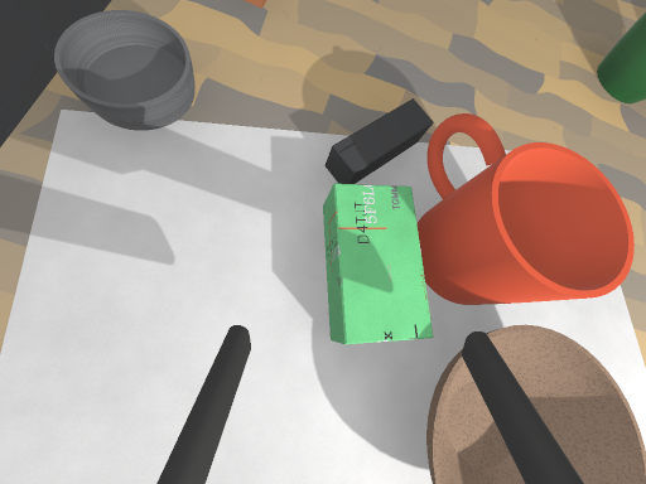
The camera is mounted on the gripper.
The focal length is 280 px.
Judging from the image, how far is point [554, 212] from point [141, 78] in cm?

26.9

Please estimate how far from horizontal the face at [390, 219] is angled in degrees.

0

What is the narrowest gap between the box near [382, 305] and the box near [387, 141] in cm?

1.1

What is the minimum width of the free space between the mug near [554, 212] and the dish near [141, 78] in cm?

15.3

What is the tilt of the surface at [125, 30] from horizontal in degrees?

85

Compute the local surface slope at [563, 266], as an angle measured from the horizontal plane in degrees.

90

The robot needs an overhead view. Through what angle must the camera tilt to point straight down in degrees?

19

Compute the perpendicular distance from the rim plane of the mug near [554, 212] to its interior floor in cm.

6.6

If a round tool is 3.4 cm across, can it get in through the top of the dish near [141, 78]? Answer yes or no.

Yes

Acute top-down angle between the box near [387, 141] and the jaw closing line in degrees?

39

